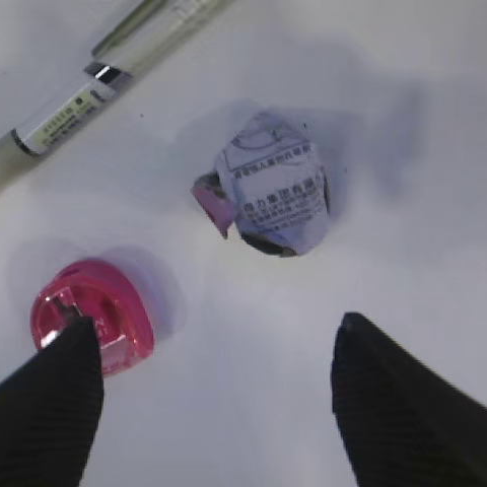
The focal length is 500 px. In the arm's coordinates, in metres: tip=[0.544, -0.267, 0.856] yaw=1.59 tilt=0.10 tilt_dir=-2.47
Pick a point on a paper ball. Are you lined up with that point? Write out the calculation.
Paper ball: at (276, 199)
Spot straight below the gripper: (221, 238)
Error right in the image ≈ 0.017 m
Error up in the image ≈ 0.021 m
Image right, in the arm's axes = (cos(yaw), sin(yaw)) = (cos(1.59), sin(1.59)) = (-0.019, 1.000)
Image up, in the arm's axes = (-sin(yaw), cos(yaw)) = (-1.000, -0.019)
Move = error right * image right + error up * image up = 0.017 * (-0.019, 1.000) + 0.021 * (-1.000, -0.019) = (-0.021, 0.017) m
Target = tip + move = (0.544, -0.267) + (-0.021, 0.017) = (0.523, -0.250) m
Distance to move = sqrt((-0.021)^2 + 0.017^2) = 0.027 m
Lined up (within 0.02 m)? 0.027 >= 0.02, so no
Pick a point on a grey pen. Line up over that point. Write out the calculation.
Grey pen: at (46, 133)
Spot straight below the gripper: (221, 238)
Error right in the image ≈ -0.056 m
Error up in the image ≈ 0.038 m
Image right, in the arm's axes = (cos(yaw), sin(yaw)) = (cos(1.59), sin(1.59)) = (-0.019, 1.000)
Image up, in the arm's axes = (-sin(yaw), cos(yaw)) = (-1.000, -0.019)
Move = error right * image right + error up * image up = -0.056 * (-0.019, 1.000) + 0.038 * (-1.000, -0.019) = (-0.037, -0.057) m
Target = tip + move = (0.544, -0.267) + (-0.037, -0.057) = (0.507, -0.324) m
Distance to move = sqrt((-0.037)^2 + (-0.057)^2) = 0.068 m
Lined up before the move (within 0.02 m)? 0.068 >= 0.02, so no
